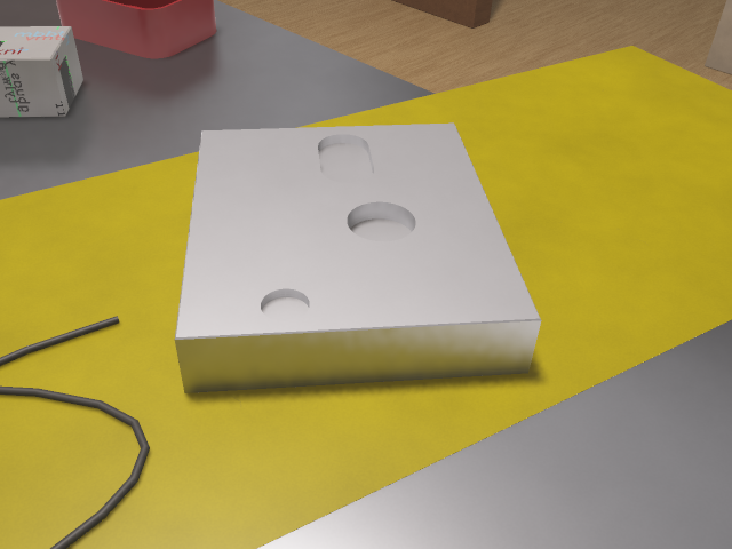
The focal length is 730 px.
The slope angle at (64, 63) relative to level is 90 deg.
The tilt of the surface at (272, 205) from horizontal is 0 deg.
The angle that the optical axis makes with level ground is 39 deg.
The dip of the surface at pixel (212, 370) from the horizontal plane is 90 deg.
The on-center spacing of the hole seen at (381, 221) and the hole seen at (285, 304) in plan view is 6 cm.
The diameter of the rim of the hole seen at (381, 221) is 3 cm.
